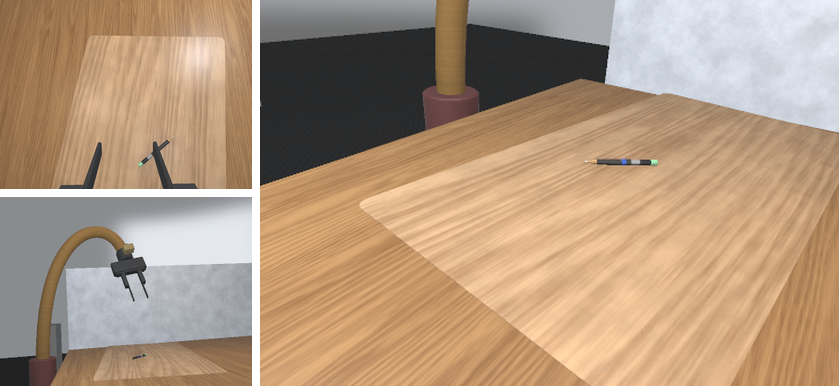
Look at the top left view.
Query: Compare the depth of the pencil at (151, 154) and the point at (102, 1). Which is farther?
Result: The point at (102, 1).
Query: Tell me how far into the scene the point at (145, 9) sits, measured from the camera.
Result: Approx. 46.0cm.
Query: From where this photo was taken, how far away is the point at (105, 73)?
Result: Approx. 42.5cm.
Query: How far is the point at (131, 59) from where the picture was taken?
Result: Approx. 42.3cm.
